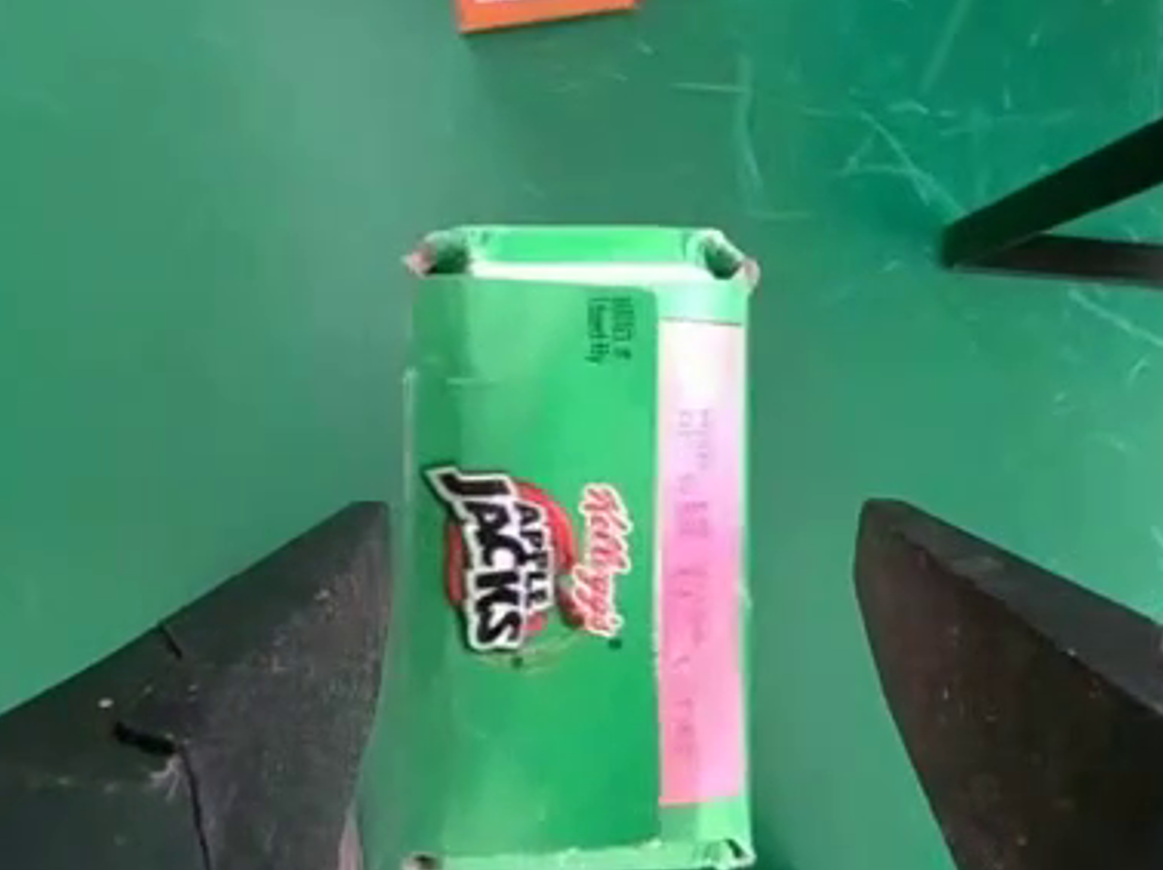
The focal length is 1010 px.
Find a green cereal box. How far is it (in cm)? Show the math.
Pixel: (570, 647)
Opposite edges: (405, 552), (743, 554)
Apparent span = √((743 - 405)² + (554 - 552)²) = 338 px
Physical span ≈ 3.4 cm
Distance from the camera = focal length · physical span / apparent span = 1010 · 3.4 / 338 = 10.2 cm
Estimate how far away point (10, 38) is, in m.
0.23
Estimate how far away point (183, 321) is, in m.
0.23
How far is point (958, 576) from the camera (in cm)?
8.6
